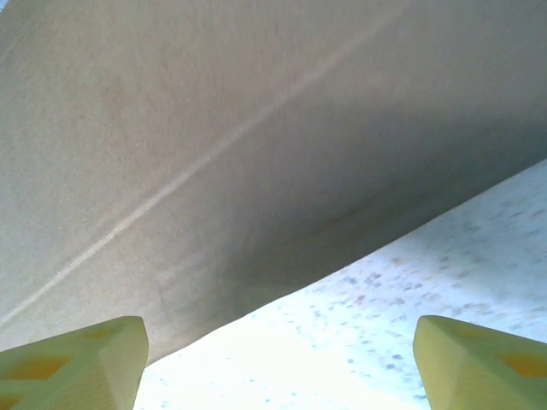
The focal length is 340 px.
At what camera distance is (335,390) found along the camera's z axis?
0.512ft

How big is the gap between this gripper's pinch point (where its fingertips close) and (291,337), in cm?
7.9

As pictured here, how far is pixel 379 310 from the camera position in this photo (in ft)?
0.488

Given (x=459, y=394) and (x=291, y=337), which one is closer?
(x=459, y=394)

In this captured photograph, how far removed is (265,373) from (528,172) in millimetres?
149

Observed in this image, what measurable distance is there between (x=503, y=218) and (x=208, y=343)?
0.156m

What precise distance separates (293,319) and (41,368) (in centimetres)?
11.3

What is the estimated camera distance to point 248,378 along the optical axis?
0.175 meters

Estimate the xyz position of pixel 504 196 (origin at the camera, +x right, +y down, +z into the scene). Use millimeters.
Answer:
(90, -5, 130)

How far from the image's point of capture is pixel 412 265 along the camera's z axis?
0.143m

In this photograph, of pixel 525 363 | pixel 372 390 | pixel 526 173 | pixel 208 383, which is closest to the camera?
pixel 525 363

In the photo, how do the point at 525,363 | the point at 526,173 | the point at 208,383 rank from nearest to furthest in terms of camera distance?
the point at 525,363, the point at 526,173, the point at 208,383

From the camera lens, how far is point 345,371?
15.4 cm

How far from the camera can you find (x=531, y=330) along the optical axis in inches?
4.94

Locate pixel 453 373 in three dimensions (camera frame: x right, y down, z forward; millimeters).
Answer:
(40, 37, 74)

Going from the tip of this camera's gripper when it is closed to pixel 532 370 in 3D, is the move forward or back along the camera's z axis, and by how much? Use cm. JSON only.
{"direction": "back", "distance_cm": 2.4}

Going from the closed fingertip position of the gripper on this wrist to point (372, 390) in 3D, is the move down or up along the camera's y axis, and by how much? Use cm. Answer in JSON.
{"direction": "down", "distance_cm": 4.7}

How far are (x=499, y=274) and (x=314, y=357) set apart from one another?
88 mm

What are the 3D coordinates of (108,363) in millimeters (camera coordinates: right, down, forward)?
(-38, 35, 75)

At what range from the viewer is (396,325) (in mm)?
145

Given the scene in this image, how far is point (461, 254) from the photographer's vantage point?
0.135 meters

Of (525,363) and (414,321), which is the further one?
(414,321)

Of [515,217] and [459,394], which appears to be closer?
[459,394]

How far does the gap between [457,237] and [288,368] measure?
0.330 ft

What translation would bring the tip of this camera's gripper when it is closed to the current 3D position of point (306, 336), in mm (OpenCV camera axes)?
(14, 28, 70)

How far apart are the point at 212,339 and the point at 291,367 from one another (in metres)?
0.047

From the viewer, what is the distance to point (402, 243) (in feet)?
0.476
